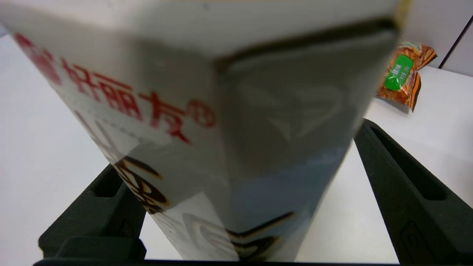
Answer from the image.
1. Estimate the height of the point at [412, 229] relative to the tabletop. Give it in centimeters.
14.0
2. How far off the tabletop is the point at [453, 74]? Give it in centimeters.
0.0
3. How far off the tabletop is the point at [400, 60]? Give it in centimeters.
4.0
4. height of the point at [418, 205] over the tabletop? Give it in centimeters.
14.7
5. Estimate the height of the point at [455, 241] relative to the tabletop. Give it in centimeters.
15.1
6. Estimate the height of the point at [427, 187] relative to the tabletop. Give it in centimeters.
14.2
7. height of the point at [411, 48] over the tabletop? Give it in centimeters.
4.0
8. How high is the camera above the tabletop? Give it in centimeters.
22.2
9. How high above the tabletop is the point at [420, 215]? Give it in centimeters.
14.6
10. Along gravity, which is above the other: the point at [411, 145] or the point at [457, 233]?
point at [457, 233]
